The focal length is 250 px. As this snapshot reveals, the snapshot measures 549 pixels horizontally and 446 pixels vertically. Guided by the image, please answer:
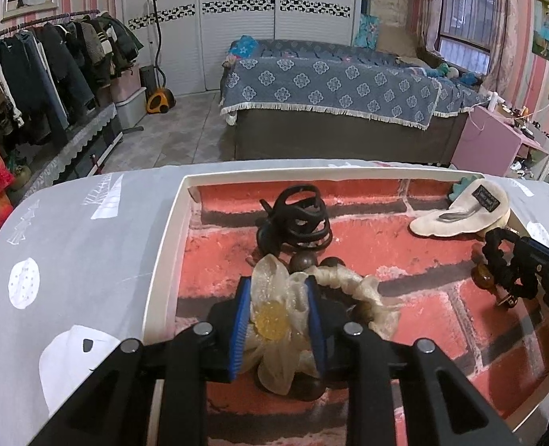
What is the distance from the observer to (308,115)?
1.250 m

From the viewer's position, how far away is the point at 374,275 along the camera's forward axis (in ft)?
0.547

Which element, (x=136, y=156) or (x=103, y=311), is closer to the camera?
(x=103, y=311)

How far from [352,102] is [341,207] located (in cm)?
124.4

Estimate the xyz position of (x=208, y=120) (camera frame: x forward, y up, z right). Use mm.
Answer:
(2177, 992, -647)

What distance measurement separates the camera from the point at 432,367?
0.051 meters

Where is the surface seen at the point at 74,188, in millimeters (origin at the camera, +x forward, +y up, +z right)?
(236, 43, -258)

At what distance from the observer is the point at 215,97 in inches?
105.55

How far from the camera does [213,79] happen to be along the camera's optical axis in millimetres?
2731

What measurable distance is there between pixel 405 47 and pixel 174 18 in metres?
3.092

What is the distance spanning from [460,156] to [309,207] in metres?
1.984

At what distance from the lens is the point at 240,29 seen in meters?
2.297

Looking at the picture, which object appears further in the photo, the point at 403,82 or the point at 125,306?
the point at 403,82

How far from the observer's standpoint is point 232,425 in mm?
98

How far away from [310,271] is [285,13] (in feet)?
10.849

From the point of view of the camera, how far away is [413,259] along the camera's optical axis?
17.5 centimetres

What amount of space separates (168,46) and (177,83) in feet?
1.812

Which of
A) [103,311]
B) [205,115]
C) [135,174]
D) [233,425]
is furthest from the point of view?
[205,115]

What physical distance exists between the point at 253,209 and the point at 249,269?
61 mm

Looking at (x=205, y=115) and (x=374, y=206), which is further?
(x=205, y=115)

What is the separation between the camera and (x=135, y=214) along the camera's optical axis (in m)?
0.204

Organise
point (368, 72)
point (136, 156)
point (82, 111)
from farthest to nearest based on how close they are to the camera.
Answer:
point (136, 156) > point (82, 111) > point (368, 72)

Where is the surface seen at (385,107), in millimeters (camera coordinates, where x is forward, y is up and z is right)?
(1228, 679, 658)
